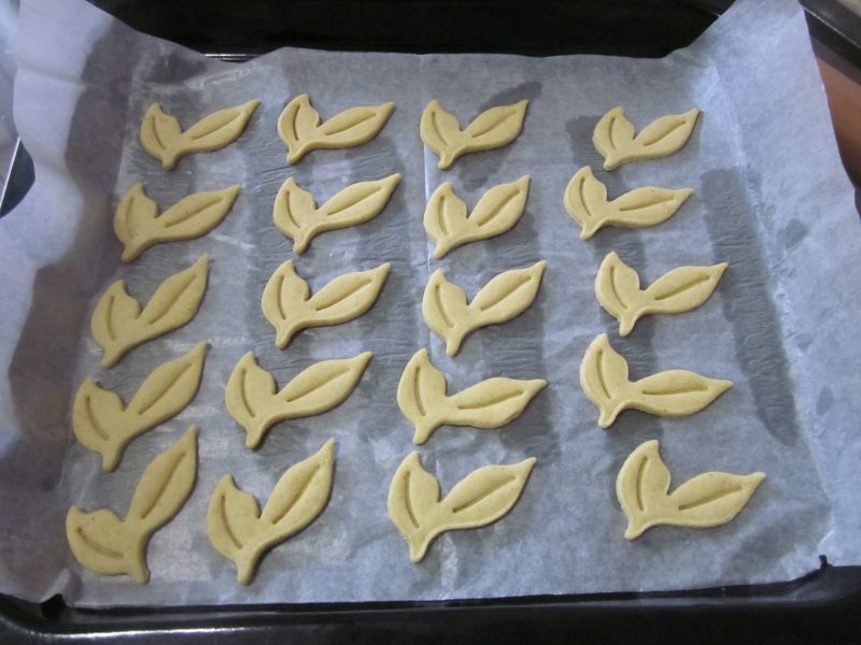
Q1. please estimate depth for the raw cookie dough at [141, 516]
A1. About 54 cm

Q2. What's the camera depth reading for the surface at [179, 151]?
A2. About 64 cm

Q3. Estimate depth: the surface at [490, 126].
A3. About 65 cm

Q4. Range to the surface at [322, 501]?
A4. About 54 cm

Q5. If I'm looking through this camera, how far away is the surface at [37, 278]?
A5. About 57 cm

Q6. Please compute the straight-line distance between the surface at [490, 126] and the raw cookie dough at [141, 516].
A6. About 28 cm

